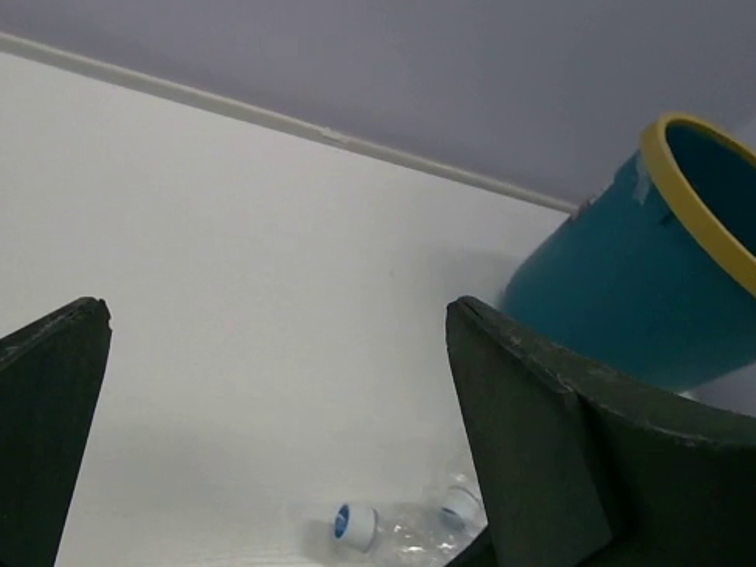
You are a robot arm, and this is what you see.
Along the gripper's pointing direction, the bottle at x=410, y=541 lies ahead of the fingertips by 29 mm.
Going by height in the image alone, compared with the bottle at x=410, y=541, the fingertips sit higher.
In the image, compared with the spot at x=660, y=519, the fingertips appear higher.
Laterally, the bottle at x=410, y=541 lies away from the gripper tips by 86 mm to the right.
